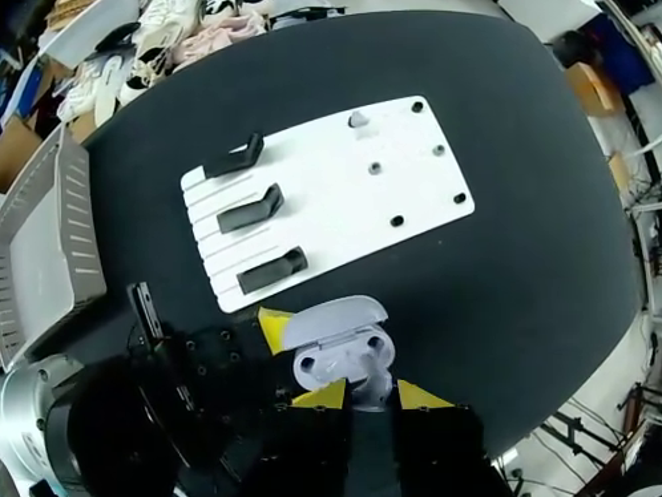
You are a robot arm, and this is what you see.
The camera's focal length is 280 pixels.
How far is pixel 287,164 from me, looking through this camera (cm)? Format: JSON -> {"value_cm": 28.3}
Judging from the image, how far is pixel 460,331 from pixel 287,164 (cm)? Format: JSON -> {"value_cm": 26.7}
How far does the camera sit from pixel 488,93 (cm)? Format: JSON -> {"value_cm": 31.3}
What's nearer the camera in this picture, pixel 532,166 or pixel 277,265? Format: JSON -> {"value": "pixel 277,265"}
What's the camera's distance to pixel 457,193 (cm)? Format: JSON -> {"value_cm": 29.0}
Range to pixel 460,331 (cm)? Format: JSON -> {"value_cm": 28.8}
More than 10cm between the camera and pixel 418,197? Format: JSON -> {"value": true}
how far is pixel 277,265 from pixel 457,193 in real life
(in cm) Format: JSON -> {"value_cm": 21.0}
